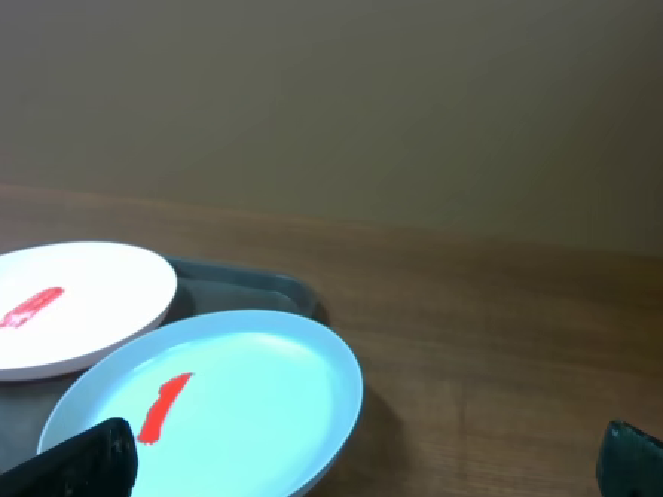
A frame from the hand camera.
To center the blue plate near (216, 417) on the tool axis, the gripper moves 0.097 metres to the left and 0.142 metres down.
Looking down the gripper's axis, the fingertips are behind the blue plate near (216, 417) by 0.165 metres.
